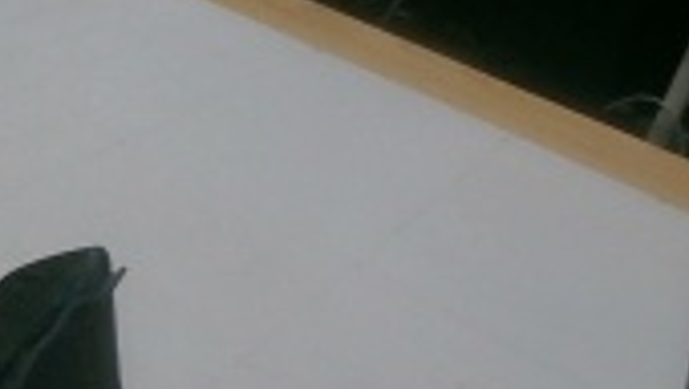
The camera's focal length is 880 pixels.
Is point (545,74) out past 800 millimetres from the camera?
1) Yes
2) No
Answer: 1
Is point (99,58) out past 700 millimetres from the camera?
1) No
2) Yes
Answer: 1
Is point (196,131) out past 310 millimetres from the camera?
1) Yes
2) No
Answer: 1
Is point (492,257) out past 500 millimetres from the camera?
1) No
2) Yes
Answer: 1
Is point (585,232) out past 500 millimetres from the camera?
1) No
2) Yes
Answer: 1
